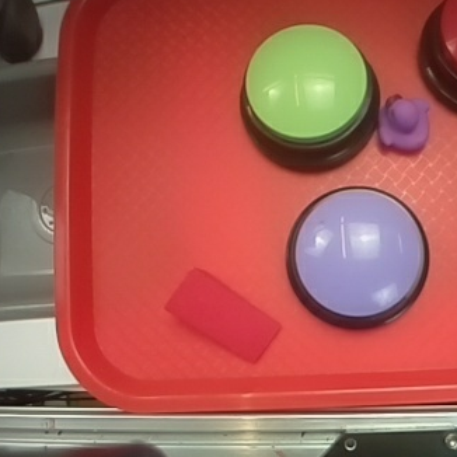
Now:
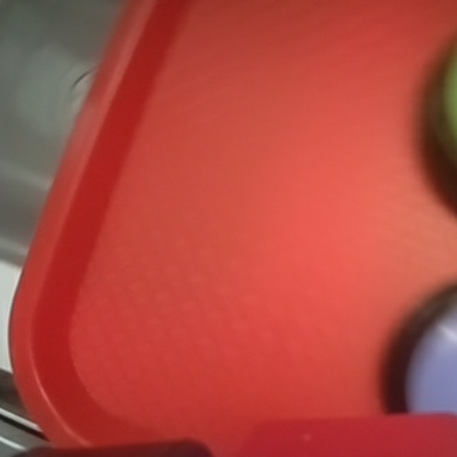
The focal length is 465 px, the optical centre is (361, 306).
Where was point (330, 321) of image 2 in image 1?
[247, 265]
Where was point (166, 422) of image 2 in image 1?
[176, 367]
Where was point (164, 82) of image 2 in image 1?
[95, 170]
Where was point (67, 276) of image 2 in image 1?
[84, 305]
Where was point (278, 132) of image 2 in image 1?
[172, 170]
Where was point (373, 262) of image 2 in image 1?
[258, 220]
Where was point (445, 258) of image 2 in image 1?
[299, 199]
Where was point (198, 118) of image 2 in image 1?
[123, 182]
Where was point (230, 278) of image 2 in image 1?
[179, 265]
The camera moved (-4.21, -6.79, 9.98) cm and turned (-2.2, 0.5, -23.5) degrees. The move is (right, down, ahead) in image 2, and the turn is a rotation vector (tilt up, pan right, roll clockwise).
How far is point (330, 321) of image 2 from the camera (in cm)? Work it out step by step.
Match in image 1: (247, 265)
Lens distortion: small
Without the rotation = (247, 265) rotated by (2.2, -0.5, 23.5) degrees = (272, 204)
Disparity in y = 204 - 321 = -117 px
Pixels from centre = 204 - 306 = -102 px
Depth = (focal length × move down - pixels from centre × move ahead) / disparity = (465 × (-6.79) - (-102) × 9.98) / (-117) = (-3157.35 - (-1017.96)) / (-117) = -2139.39 / (-117) = 18.3 cm
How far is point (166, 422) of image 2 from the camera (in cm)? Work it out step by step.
Match in image 1: (176, 367)
Lens distortion: small
Without the rotation = (176, 367) rotated by (2.2, -0.5, 23.5) degrees = (166, 270)
Disparity in y = 270 - 422 = -152 px
Pixels from centre = 270 - 306 = -36 px
Depth = (focal length × move down - pixels from centre × move ahead) / disparity = (465 × (-6.79) - (-36) × 9.98) / (-152) = (-3157.35 - (-359.28)) / (-152) = -2798.07 / (-152) = 18.4 cm
